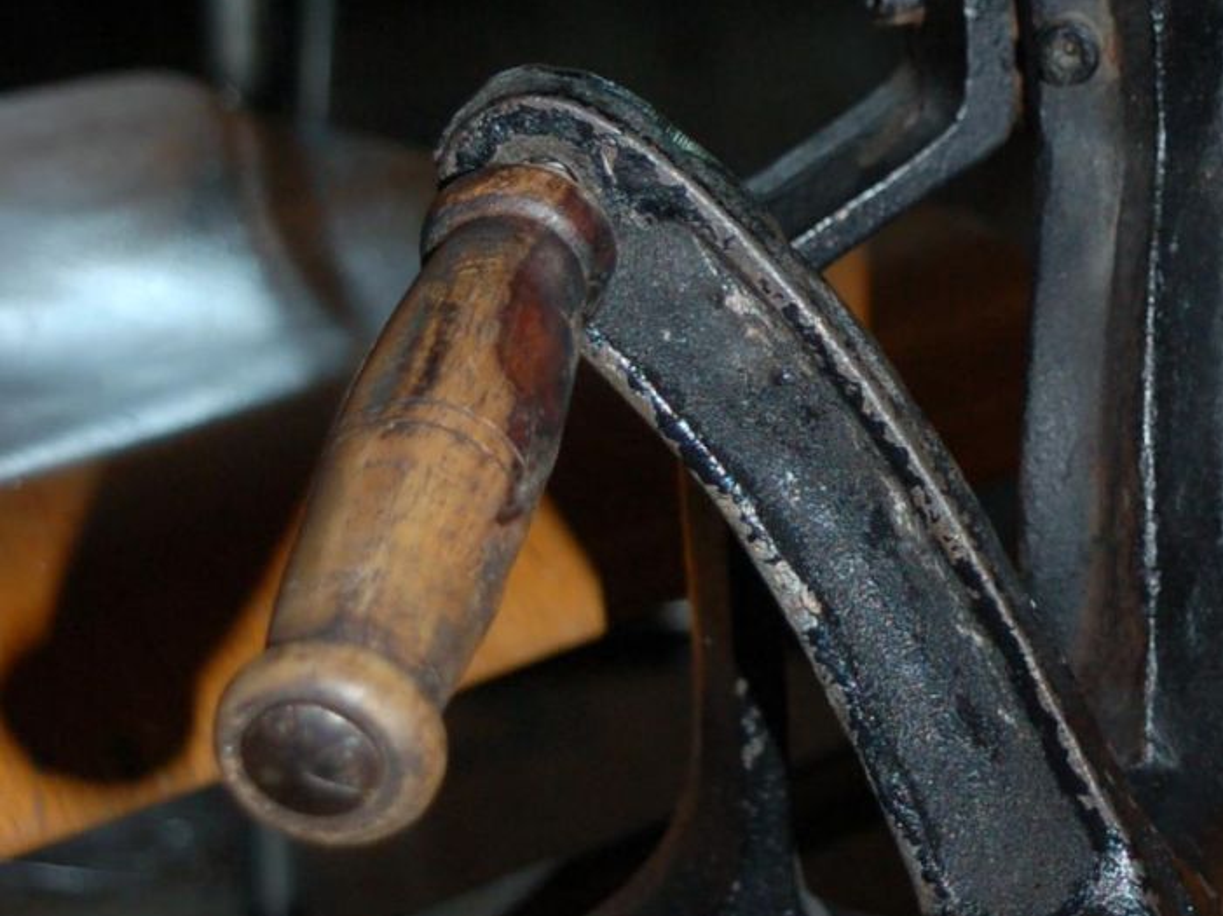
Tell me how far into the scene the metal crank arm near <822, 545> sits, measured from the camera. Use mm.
Approximately 885 mm.

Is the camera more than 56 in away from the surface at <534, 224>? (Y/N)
N

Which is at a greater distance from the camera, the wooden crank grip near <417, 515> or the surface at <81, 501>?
The surface at <81, 501> is further away.

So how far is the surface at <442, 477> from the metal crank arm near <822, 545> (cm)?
It's about 12.2 cm.

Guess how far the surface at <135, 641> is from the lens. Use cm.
I'd say 109.7 cm.

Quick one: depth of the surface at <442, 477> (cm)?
Roughly 77.3 cm from the viewpoint.

